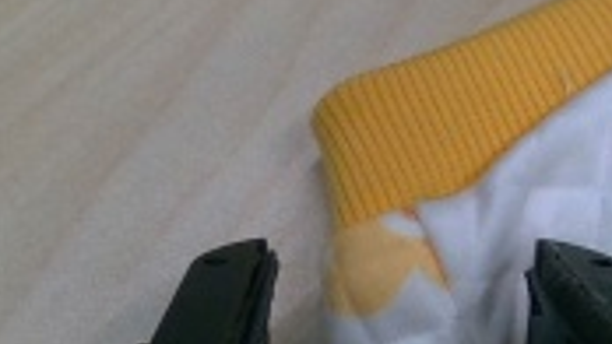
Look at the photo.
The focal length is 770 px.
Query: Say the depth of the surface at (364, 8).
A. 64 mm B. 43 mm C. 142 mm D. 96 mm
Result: C
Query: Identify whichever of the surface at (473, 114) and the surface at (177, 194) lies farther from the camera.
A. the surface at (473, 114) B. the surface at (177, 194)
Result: B
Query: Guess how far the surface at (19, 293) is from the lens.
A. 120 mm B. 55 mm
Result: A
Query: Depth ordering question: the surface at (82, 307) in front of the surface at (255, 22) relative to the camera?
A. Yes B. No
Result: A
